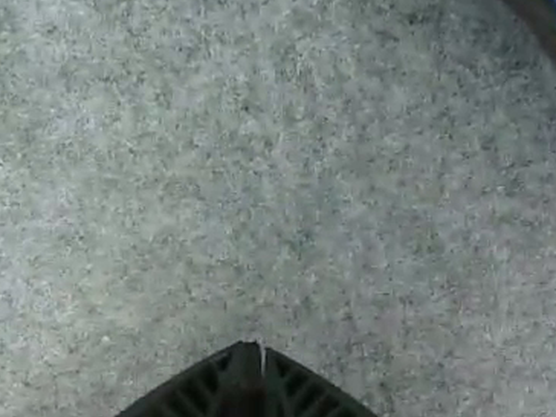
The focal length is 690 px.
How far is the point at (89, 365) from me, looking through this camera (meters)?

0.230 meters.

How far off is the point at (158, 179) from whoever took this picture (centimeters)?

21.8 centimeters.

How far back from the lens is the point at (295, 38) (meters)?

0.209 meters.

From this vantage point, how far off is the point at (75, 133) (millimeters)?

216 millimeters.

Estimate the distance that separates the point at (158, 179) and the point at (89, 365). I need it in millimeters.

67 millimeters.

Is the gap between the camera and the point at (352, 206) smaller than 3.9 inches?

No.

